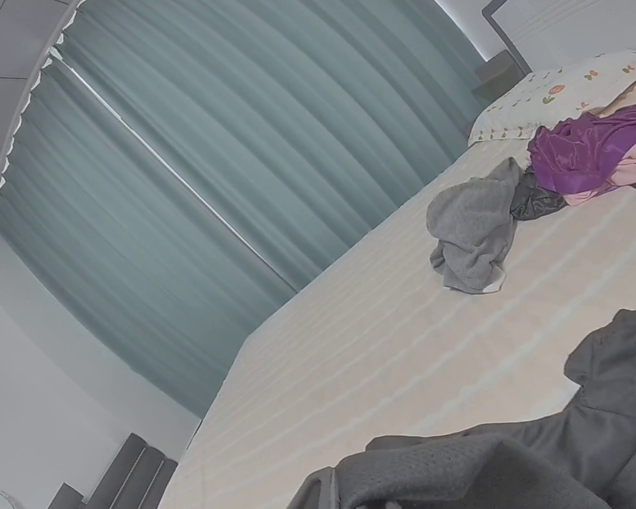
How far is point (121,321) from where the picture was taken? No need to be exact.
~204 cm.

does point (147,166) sit further than 300 cm away from the lens
Answer yes or no.
No.

Depth reading at point (238,410)? No need to be exact.
~79 cm.

depth of point (159,139)
No need to be exact.
~164 cm.

Estimate the camera's range to point (502,279). No need to be exact.
~39 cm.

